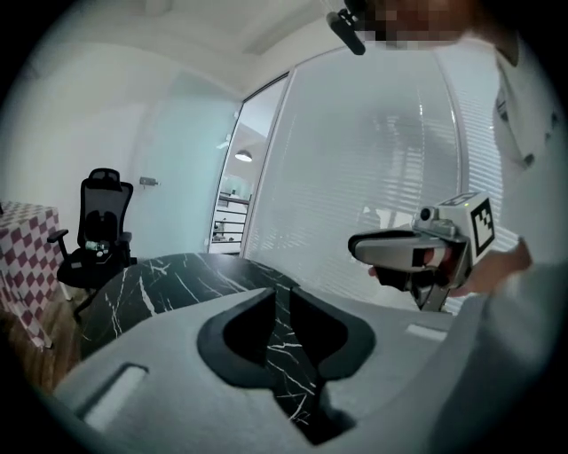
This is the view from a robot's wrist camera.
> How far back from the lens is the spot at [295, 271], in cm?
72.1cm.
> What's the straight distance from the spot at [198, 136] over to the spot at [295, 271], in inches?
70.9in.
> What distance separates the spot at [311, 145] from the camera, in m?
0.707m.
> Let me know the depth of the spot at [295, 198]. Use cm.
75.9cm.
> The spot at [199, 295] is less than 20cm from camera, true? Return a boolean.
False
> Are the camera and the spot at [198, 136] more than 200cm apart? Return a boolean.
False
